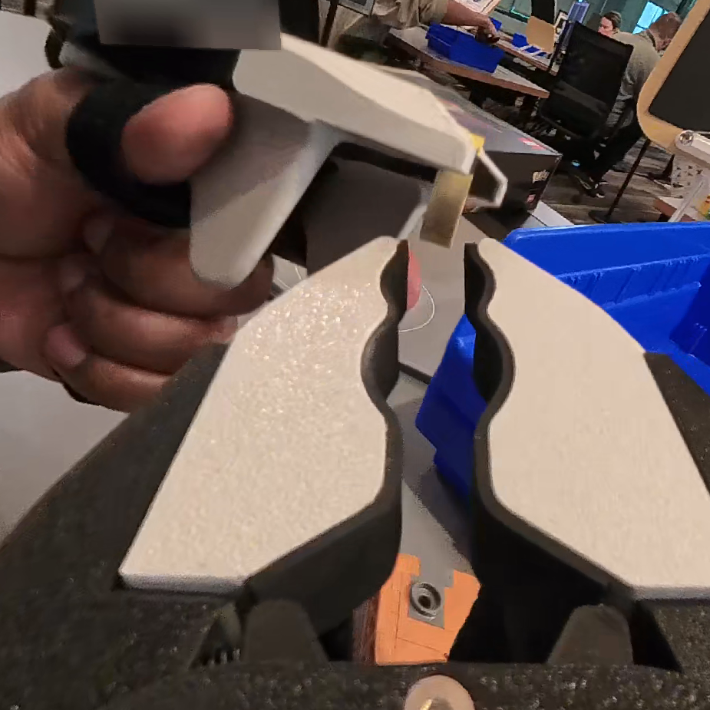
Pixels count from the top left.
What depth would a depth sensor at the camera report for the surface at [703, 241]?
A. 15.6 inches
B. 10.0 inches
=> A. 15.6 inches
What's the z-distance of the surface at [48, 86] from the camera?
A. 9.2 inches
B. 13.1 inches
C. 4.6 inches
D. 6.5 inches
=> D. 6.5 inches
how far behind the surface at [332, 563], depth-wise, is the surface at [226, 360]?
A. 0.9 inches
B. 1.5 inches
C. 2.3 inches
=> A. 0.9 inches
